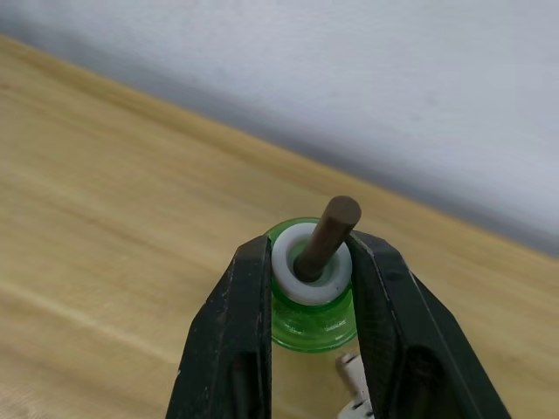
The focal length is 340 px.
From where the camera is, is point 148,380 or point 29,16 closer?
point 148,380

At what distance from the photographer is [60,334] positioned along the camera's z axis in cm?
12.7

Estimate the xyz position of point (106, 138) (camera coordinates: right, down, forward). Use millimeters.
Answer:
(-82, -34, 162)

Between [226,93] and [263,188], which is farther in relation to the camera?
[226,93]

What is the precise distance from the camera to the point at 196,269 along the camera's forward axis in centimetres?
14.3

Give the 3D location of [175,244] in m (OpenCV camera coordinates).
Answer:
(-0.045, 0.015, 0.146)

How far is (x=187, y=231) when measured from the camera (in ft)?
0.490

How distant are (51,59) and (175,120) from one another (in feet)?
0.240

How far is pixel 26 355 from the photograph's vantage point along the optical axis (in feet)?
0.405

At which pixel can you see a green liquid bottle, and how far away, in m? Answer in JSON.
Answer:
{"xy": [314, 327], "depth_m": 0.095}

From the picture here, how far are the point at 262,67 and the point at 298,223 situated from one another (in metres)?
0.118

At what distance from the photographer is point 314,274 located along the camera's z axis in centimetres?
8.7

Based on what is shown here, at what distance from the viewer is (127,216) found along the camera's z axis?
14.8cm

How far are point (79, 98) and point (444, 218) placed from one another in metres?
0.192

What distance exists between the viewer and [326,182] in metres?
0.169

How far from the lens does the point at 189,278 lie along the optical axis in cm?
14.1

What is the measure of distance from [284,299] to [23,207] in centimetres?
12.5
